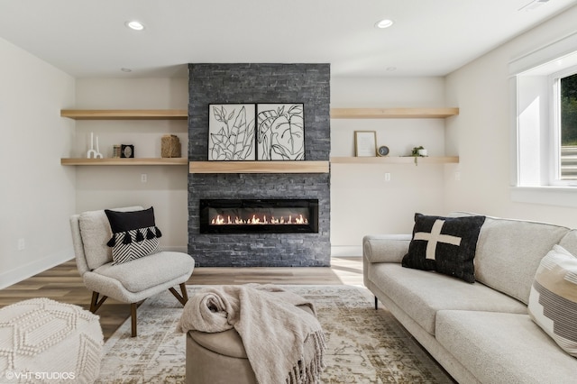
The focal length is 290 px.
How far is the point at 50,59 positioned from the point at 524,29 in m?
5.12

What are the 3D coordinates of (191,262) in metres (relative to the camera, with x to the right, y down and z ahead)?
(-0.83, 0.61, 2.51)

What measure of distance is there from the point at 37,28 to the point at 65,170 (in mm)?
1850

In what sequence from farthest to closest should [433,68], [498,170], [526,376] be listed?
1. [433,68]
2. [498,170]
3. [526,376]

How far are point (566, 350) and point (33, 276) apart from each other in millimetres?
4540

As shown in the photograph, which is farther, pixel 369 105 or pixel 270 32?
pixel 369 105

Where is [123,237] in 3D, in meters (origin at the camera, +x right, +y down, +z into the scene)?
(-1.30, 0.36, 2.30)

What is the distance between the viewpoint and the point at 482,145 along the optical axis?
341 cm

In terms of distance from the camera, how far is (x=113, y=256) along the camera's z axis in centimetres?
229

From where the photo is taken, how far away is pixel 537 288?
133cm

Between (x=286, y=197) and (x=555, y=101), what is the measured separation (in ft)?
9.48

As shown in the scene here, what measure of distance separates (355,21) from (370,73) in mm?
1401

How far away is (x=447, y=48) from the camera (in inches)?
127

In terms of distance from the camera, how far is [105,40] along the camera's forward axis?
299 cm

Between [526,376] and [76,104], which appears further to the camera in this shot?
[76,104]

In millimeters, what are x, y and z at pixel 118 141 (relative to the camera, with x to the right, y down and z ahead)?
(-2424, -726, 4160)

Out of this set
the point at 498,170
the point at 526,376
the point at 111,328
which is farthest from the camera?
the point at 498,170

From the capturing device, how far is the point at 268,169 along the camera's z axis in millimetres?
3570

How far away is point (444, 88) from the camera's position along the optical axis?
4.17 metres

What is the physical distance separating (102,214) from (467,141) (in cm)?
408

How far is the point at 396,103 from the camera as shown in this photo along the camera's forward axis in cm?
416

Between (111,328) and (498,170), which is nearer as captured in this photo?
(111,328)

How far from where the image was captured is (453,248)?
197 cm
